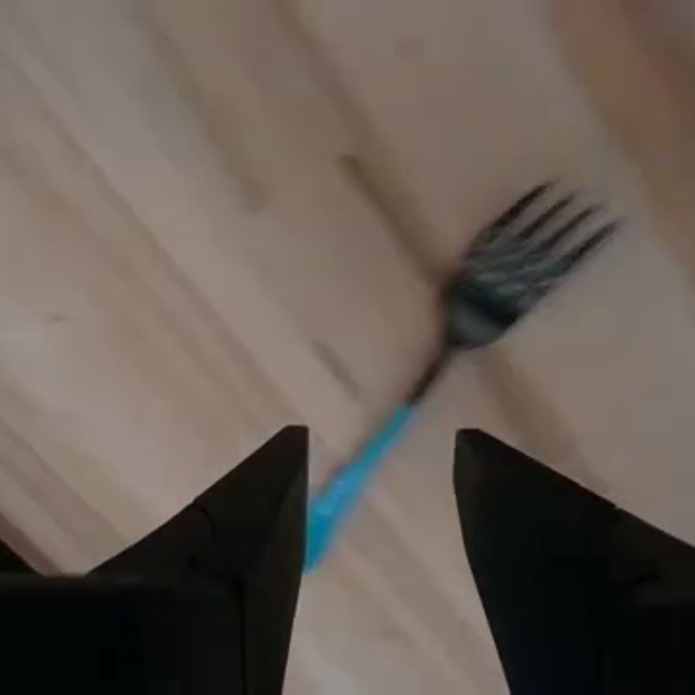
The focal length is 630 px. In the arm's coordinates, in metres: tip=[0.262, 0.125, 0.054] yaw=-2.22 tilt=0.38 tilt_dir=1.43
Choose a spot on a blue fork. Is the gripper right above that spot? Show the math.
Blue fork: at (458, 338)
Going straight down, the gripper lands at: (458, 306)
Offset right in the picture ≈ 0.001 m
Offset up in the picture ≈ -0.010 m
Picture right, in the arm's axes = (cos(yaw), sin(yaw)) = (cos(-2.22), sin(-2.22)) = (-0.605, -0.797)
Picture up, in the arm's axes = (-sin(yaw), cos(yaw)) = (0.797, -0.605)
Move = offset right × picture right + offset up × picture up = 0.001 × (-0.605, -0.797) + (-0.010) × (0.797, -0.605) = (-0.009, 0.005) m
New position = tip + move = (0.262, 0.125) + (-0.009, 0.005) = (0.253, 0.130) m
Length of the move = √((-0.009)² + 0.005²) = 0.010 m
Lined up (within 0.02 m)? 0.010 < 0.02, so yes
